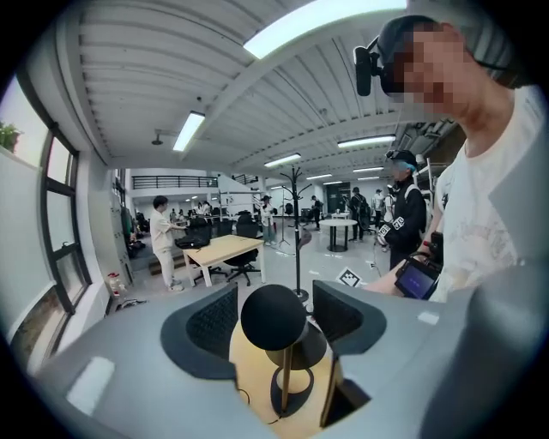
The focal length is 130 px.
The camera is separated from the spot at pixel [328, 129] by 2.29 m.
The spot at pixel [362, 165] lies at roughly 4.81 m from the camera.
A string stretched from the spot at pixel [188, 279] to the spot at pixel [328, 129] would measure 4.24 m.
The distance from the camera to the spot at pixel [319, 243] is 3.91 m.
